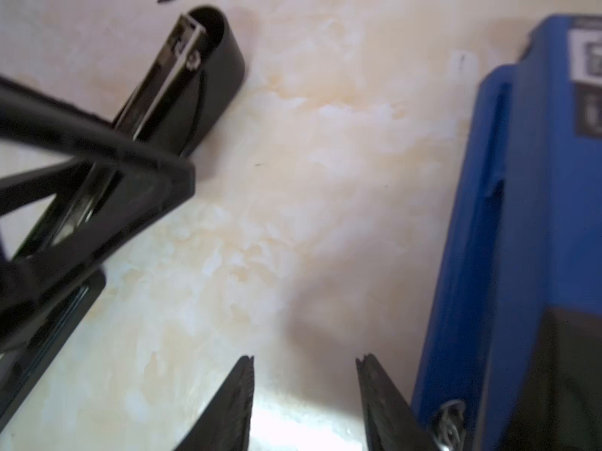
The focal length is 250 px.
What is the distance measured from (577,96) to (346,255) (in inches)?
3.27

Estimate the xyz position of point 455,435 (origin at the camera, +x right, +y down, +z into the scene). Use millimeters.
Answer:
(53, 68, 86)

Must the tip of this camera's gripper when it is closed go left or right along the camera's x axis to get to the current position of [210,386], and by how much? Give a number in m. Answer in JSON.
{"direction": "left", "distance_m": 0.044}

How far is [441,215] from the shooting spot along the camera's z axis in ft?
0.345

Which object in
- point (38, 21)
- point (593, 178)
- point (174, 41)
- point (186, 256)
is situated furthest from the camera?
point (38, 21)

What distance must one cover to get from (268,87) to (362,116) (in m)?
0.051

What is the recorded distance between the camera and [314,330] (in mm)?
113

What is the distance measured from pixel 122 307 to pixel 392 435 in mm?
143

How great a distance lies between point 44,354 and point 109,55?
169mm

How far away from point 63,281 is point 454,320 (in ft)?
0.433

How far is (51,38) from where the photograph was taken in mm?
172

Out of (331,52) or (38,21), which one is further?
(38,21)

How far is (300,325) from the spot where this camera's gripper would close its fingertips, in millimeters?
22

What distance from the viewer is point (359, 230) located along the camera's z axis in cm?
11.3

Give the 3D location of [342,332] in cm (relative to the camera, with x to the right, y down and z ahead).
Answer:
(1.8, 4.4, 11.0)

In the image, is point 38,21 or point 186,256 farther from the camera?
point 38,21

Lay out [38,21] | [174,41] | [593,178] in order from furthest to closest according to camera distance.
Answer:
1. [38,21]
2. [174,41]
3. [593,178]

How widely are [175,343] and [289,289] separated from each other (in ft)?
0.216

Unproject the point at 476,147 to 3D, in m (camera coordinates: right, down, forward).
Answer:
(0.069, -0.029, 0.098)

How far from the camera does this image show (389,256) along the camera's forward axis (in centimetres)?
10.9

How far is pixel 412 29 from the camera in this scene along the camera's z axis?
0.378ft

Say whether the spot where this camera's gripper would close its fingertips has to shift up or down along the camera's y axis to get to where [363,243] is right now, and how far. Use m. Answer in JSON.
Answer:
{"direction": "up", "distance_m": 0.043}

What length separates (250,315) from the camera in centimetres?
12.1

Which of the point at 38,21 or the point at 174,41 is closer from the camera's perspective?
the point at 174,41

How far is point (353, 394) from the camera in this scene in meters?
0.107

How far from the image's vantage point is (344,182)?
116 millimetres

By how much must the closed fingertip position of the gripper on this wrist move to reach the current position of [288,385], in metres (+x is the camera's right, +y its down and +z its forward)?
(-0.006, 0.017, 0.020)
